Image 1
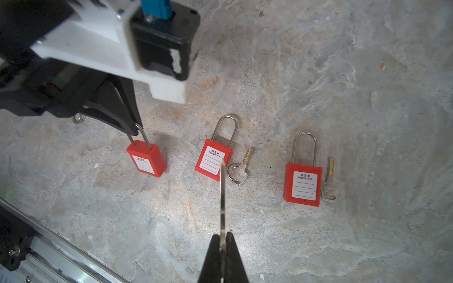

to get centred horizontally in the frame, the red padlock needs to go left.
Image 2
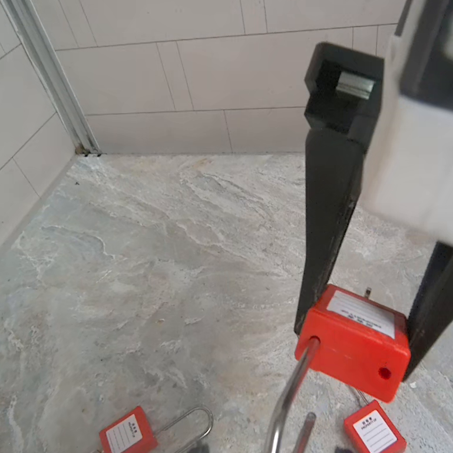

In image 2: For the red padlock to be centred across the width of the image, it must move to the left.
